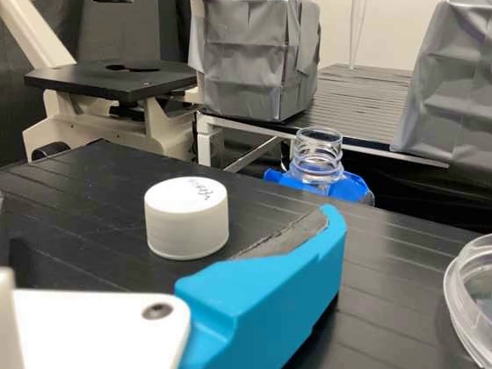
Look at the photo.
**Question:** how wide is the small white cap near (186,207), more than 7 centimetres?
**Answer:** No

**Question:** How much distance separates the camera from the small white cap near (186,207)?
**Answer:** About 170 millimetres.

